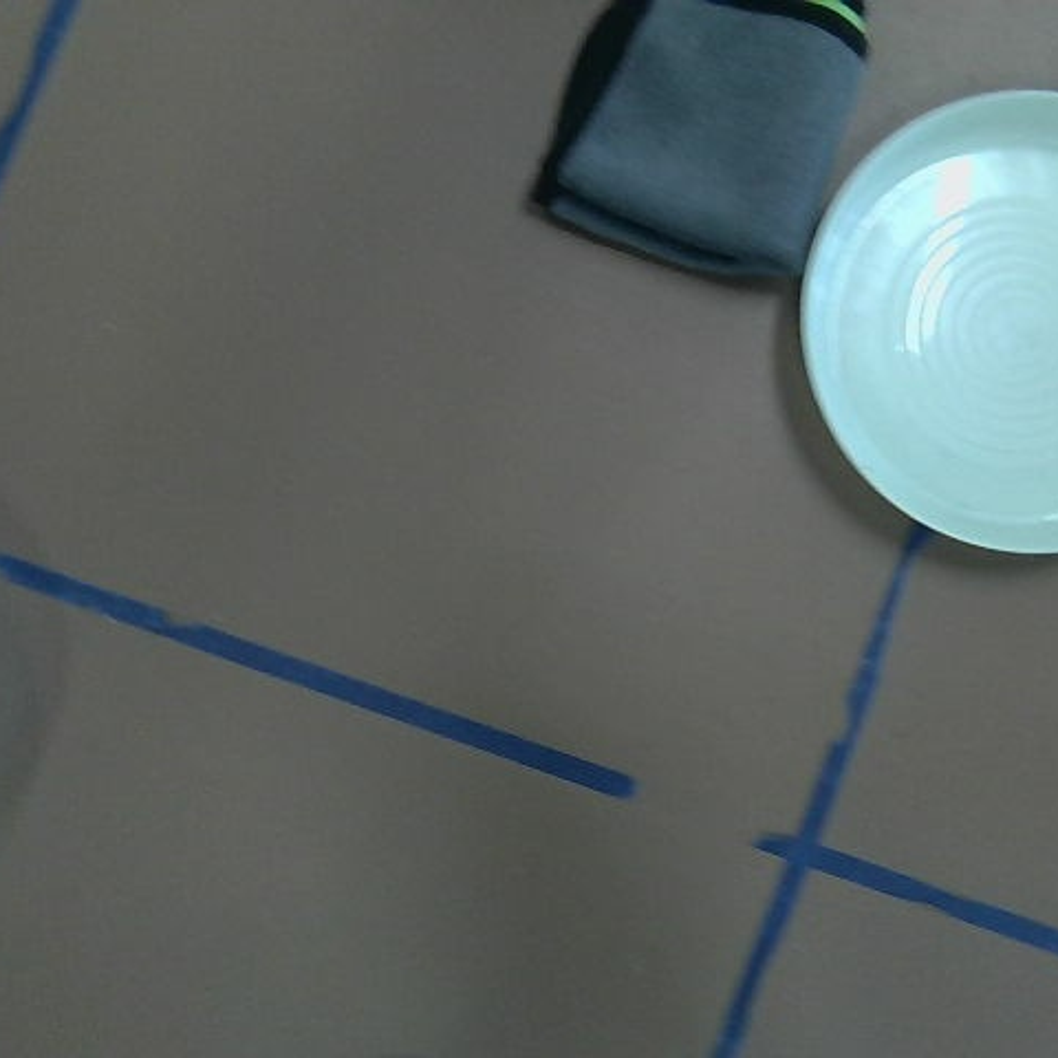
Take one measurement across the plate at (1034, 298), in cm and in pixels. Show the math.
Actual size ≈ 19.2 cm
Edge pixels: (1032, 91), (1032, 552)
Apparent size = 552 - 91 = 461 px
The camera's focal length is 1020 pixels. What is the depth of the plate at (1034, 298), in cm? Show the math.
Depth = focal length * actual size / apparent size = 1020 * 19.2 / 461 = 42.5 cm
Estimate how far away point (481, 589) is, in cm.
40.7
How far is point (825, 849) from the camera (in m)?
0.410
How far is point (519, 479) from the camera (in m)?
0.410
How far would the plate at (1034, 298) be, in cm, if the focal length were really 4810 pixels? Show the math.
Depth = focal length * actual size / apparent size = 4810 * 19.2 / 461 = 200.3 cm
